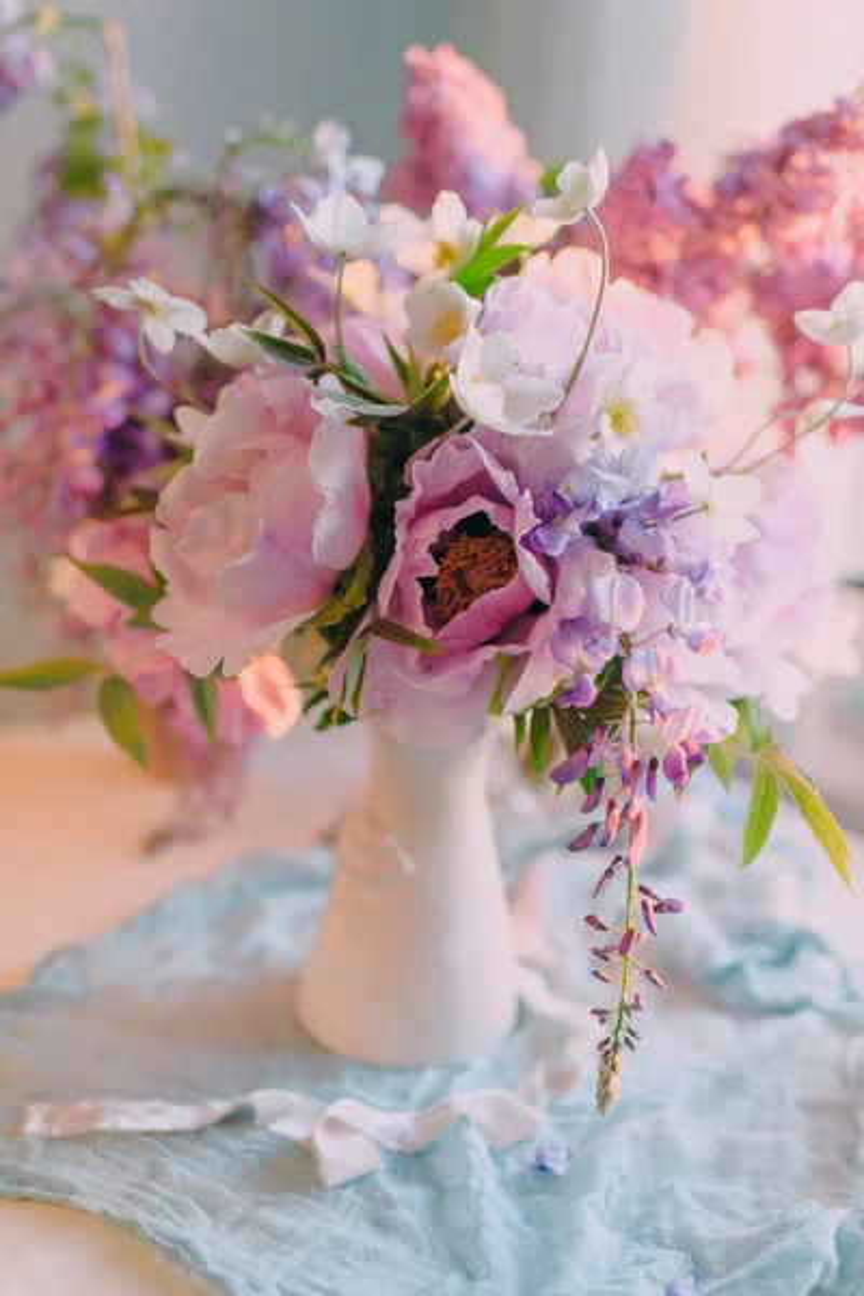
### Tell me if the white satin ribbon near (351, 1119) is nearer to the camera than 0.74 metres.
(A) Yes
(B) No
B

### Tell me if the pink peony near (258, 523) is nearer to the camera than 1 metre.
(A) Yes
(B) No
A

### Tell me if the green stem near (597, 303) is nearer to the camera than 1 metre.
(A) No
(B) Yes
B

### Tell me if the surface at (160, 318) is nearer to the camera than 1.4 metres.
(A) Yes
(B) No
A

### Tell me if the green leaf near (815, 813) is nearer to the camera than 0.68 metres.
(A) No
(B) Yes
A

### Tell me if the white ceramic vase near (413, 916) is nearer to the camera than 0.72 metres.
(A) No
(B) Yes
A

